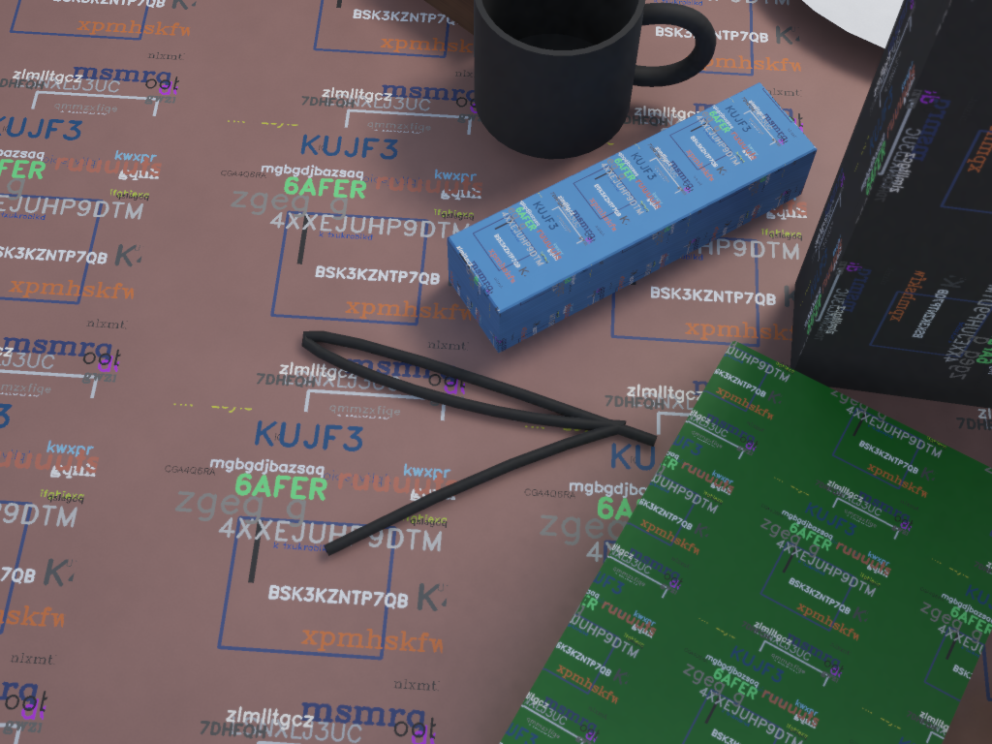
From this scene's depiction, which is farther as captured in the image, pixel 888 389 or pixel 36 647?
pixel 888 389

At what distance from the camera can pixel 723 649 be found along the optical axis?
1.815 feet

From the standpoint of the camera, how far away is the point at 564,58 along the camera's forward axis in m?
0.631

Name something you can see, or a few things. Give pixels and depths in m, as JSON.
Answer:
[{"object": "mug", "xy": [574, 83], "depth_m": 0.647}]

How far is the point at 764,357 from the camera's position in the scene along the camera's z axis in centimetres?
61.3

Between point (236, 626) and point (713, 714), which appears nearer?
point (713, 714)

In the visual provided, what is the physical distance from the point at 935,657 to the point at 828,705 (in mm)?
48

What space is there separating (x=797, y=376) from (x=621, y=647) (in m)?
0.144

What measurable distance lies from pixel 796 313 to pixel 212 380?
268 mm

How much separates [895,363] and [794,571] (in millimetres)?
109

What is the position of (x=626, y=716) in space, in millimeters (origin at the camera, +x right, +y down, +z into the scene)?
(50, 132, 541)

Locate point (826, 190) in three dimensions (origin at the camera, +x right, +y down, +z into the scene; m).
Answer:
(0.162, -0.089, 0.691)

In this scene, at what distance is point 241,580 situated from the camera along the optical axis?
0.596 meters

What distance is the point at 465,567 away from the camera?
1.969ft

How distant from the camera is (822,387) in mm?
606

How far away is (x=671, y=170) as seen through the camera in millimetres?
649

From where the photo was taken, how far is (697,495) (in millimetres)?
583

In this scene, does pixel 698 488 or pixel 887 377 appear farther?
pixel 887 377
